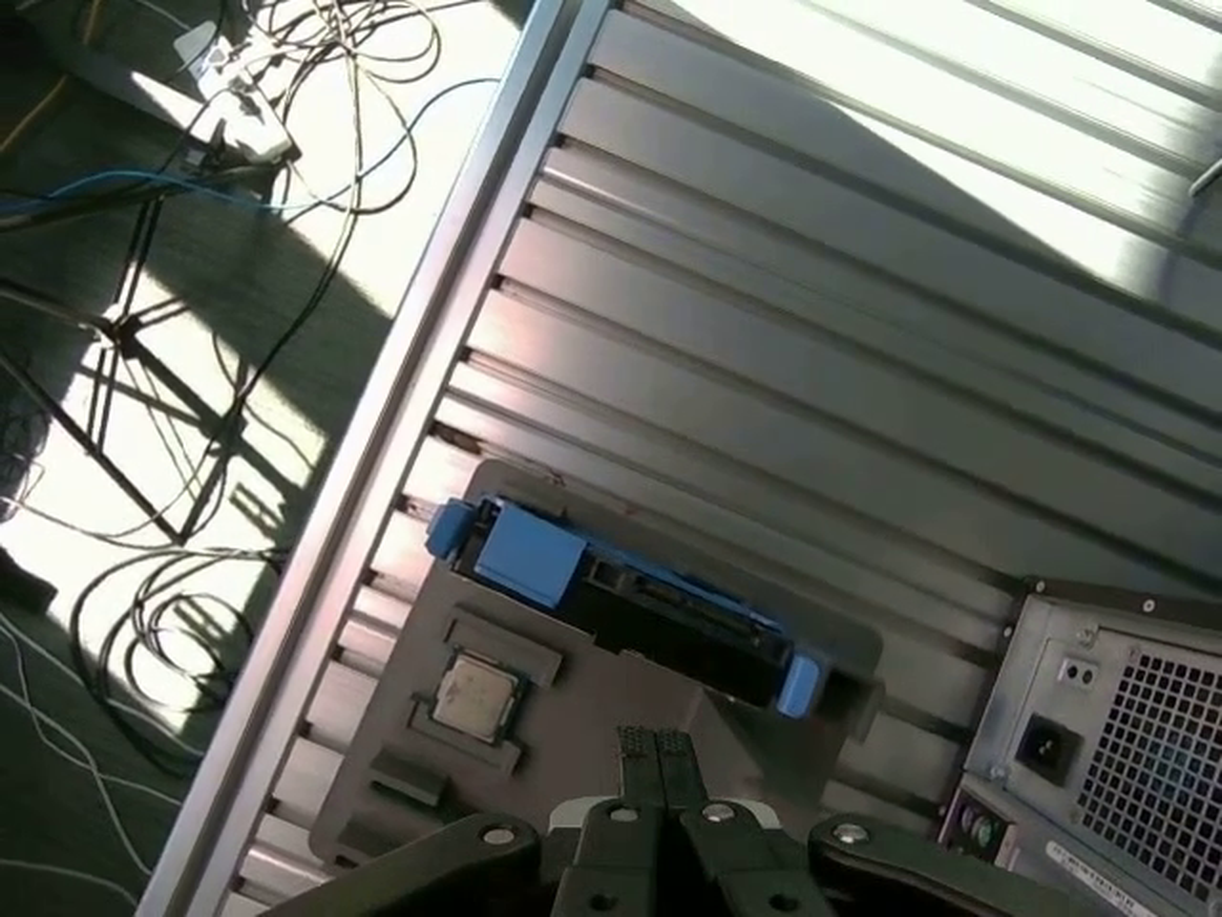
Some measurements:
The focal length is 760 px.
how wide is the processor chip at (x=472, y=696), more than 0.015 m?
yes

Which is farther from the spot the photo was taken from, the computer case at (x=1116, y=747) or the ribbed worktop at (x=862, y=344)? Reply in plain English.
The ribbed worktop is more distant.

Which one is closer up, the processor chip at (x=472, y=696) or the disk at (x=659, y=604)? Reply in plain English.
The nearer one is the disk.

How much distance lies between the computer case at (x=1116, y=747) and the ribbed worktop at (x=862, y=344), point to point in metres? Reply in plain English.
Best guess: 0.208 m.

